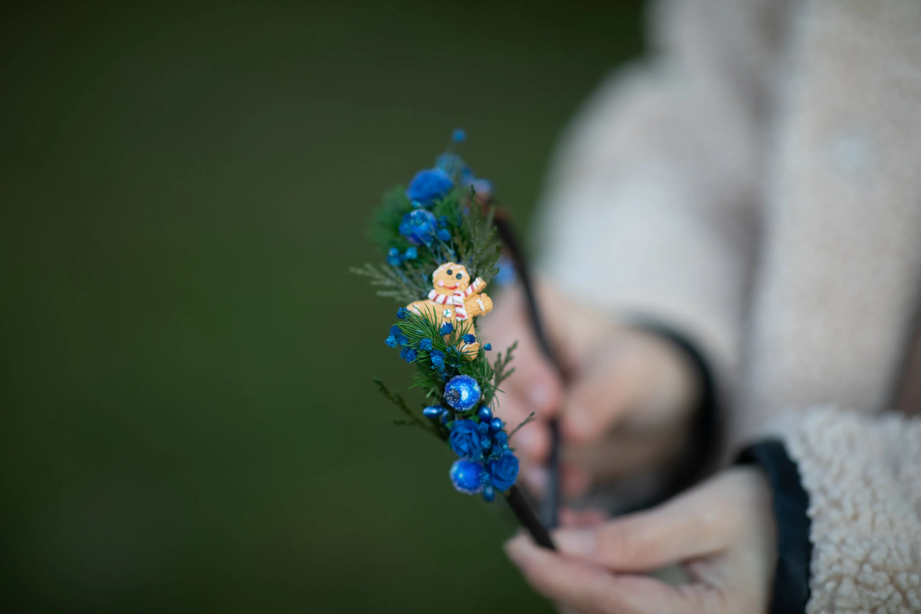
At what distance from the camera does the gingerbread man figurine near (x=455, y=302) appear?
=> Looks like 28.1 centimetres.
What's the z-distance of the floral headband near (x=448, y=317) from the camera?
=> Maybe 27.8 centimetres.
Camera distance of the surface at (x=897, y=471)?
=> 33.4 centimetres from the camera.
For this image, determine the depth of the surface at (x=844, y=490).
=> I'd say 32.7 centimetres.
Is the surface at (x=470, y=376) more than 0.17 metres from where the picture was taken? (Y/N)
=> Y
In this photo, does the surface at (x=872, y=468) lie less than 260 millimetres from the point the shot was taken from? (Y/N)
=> N
